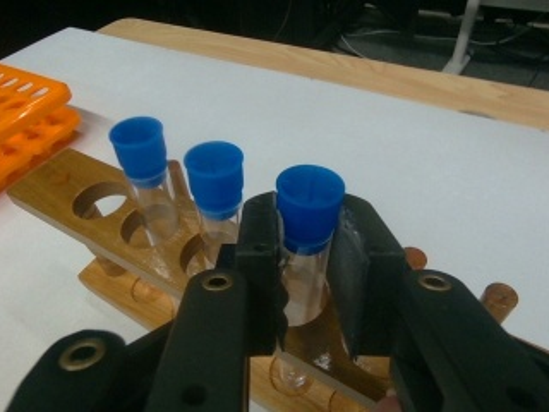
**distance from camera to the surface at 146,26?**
About 0.559 m.

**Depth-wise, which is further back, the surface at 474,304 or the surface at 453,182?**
The surface at 453,182.

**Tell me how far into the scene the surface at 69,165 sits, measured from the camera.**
About 0.169 m.

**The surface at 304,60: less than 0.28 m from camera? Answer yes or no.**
No.

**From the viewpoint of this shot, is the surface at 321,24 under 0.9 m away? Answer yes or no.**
No.

